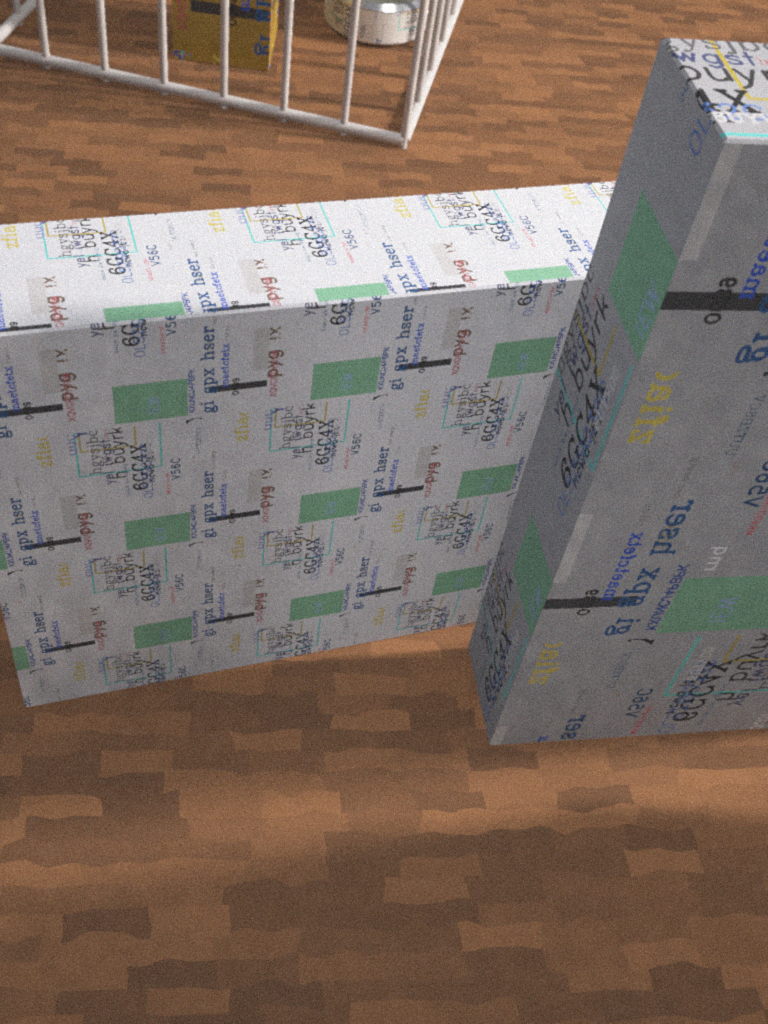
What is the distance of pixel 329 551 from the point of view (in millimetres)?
446

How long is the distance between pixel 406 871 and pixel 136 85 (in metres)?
0.61

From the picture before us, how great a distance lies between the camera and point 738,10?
102.6 centimetres

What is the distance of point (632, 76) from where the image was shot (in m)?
0.91

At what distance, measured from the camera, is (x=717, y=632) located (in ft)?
1.42

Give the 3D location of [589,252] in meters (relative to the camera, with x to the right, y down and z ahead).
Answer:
(0.072, -0.090, 0.381)

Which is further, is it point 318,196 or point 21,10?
point 21,10

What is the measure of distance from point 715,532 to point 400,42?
64.9cm

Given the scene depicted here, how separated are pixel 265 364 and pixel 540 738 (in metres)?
0.22

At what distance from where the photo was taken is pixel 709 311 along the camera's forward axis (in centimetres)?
30.2

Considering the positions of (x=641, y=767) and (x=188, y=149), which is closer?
(x=641, y=767)

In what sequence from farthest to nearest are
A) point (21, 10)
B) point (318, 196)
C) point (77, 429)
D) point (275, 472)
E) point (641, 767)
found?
point (21, 10)
point (318, 196)
point (641, 767)
point (275, 472)
point (77, 429)

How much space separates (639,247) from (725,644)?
7.64 inches

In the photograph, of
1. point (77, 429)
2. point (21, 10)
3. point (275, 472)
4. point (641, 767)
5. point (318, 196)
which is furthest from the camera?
point (21, 10)

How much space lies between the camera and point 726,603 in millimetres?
418

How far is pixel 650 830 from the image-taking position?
1.521 ft

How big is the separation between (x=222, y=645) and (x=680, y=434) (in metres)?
0.23

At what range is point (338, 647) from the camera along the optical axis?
50.4 cm

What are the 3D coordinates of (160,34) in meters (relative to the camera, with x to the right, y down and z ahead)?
(-0.157, -0.336, 0.769)

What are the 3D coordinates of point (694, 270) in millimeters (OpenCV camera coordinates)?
(82, -64, 290)

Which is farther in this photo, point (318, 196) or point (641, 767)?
point (318, 196)

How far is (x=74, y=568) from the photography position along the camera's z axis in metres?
0.41
